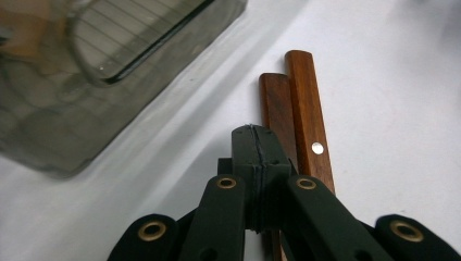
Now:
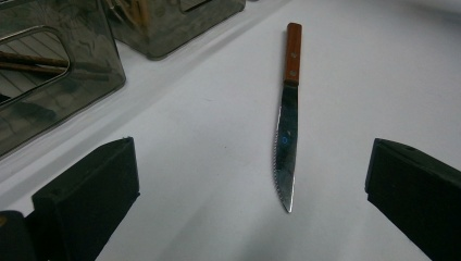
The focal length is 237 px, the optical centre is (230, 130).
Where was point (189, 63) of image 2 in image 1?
[140, 178]
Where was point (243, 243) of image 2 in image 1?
out of view
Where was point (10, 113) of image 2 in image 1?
out of view
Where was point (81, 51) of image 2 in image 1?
out of view
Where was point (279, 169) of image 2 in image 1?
out of view
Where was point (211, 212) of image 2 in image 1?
out of view
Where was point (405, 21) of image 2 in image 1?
out of view
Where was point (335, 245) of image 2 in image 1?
out of view
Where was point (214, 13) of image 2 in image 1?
[188, 45]
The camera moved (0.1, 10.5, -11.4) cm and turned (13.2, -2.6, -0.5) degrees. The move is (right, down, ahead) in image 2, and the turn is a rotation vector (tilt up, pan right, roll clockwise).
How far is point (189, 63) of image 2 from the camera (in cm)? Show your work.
Match in image 1: (140, 178)
Lens distortion: small
With the camera's turn undone = (140, 178) rotated by (-13.2, 2.6, 0.5) degrees = (145, 237)
Parallax in y = 237 - 63 = 174 px
Pixels from centre = 237 - 130 = 107 px
Depth = (focal length * move down - pixels from centre * move ahead) / parallax = (237 * 10.5 - 107 * (-11.4)) / 174 = (2488.5 - (-1219.8)) / 174 = 3708.3 / 174 = 21.3 cm
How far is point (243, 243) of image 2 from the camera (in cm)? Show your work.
Match in image 1: out of view, so can't triangulate
Estimated depth ~ 12.5 cm
